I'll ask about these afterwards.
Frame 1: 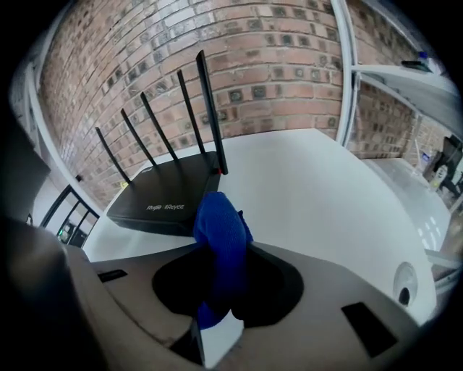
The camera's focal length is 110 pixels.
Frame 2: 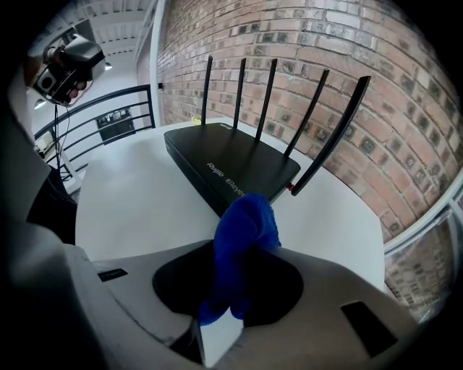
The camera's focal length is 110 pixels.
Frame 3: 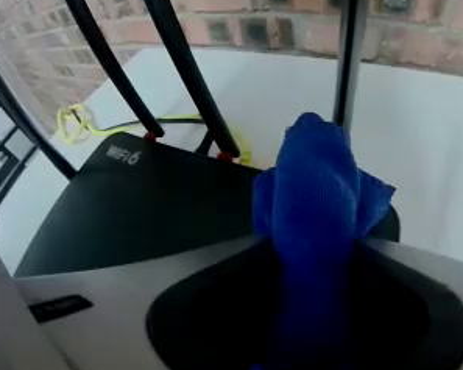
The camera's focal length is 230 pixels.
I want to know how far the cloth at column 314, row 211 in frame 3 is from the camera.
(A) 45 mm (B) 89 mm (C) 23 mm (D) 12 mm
(B)
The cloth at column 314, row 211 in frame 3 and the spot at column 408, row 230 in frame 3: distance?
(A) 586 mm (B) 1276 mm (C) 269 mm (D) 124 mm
(D)
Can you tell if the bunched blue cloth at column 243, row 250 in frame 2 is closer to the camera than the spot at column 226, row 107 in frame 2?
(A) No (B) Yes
(B)
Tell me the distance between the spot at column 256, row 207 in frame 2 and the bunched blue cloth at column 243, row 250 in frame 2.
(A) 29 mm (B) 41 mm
(B)
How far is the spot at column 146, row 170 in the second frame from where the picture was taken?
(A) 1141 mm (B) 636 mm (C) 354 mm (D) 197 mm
(D)
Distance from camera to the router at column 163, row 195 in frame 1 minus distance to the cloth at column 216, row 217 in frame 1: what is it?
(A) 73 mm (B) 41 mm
(A)
